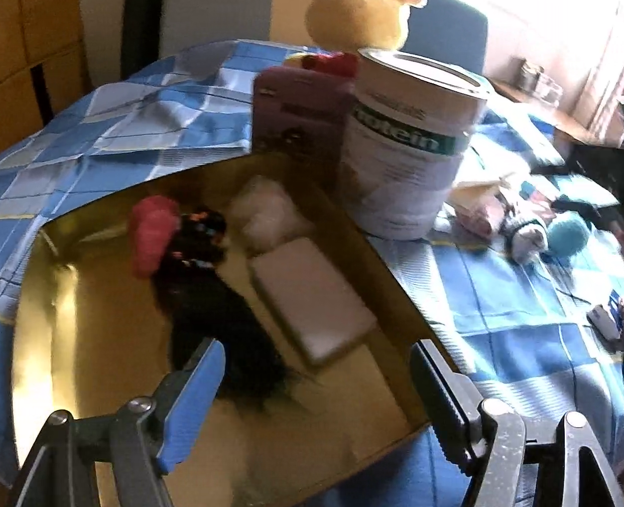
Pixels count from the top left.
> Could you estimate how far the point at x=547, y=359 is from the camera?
21.3 cm
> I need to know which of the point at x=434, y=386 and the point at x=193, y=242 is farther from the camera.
The point at x=193, y=242
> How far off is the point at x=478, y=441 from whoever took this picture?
6.1 cm
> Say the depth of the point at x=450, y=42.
78.4 cm
